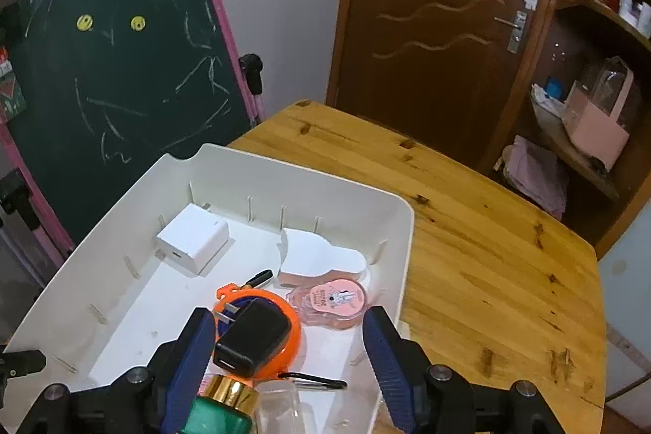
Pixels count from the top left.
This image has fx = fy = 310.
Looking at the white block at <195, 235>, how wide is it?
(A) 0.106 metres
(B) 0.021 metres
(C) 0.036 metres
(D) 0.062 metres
D

